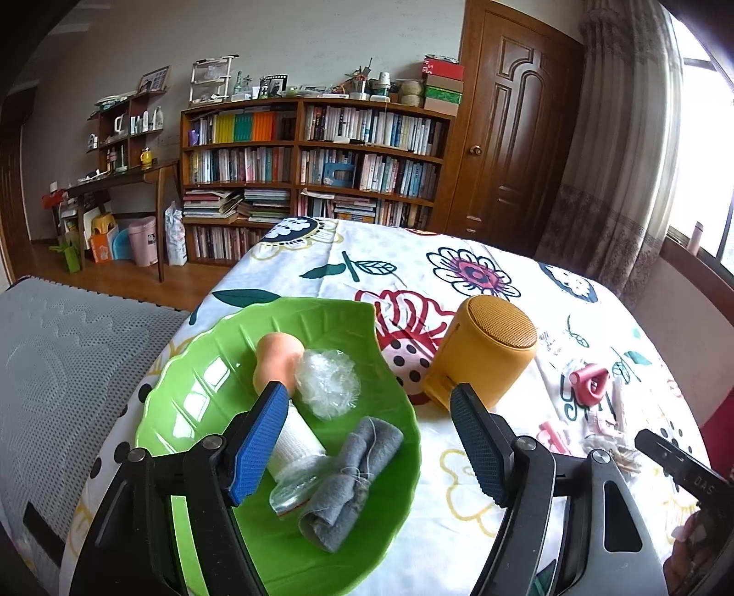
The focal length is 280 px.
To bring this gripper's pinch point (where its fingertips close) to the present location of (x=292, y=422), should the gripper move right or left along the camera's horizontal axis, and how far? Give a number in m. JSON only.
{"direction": "left", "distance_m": 0.044}

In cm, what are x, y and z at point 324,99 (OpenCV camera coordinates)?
(-22.6, -110.0, 115.3)

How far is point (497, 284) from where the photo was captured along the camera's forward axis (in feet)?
1.324

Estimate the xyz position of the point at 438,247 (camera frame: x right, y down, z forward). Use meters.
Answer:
(0.123, -0.110, 0.472)

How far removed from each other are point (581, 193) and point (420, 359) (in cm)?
167.5

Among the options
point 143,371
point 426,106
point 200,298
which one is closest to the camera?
point 143,371

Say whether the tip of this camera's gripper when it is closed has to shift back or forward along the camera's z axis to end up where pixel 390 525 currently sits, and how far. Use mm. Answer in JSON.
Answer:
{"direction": "back", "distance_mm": 20}

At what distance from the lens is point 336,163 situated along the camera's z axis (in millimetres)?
1415

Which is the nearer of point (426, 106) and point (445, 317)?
point (445, 317)

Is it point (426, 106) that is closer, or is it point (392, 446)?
point (392, 446)

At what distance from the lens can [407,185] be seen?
1.468 meters

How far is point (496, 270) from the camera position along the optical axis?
44.2 centimetres

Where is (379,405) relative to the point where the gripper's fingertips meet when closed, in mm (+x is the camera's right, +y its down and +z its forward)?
(8, 32, 60)

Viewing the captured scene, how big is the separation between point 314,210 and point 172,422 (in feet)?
5.151

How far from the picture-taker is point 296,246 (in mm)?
414

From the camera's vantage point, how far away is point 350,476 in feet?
0.450

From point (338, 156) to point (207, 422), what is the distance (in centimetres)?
154.4

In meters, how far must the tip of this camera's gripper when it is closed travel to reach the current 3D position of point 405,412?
0.059

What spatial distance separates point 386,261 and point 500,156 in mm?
1598

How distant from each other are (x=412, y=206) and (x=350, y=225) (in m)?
1.148

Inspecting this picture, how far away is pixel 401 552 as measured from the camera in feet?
0.408

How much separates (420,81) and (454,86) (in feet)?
0.617

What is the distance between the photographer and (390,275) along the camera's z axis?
0.376 meters

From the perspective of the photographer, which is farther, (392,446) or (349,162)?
(349,162)

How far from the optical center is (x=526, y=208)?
1.603 m

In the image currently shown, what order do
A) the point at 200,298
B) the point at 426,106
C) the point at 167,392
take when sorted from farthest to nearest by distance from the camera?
1. the point at 200,298
2. the point at 426,106
3. the point at 167,392

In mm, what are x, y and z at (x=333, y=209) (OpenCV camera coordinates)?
(-200, -585, 1546)
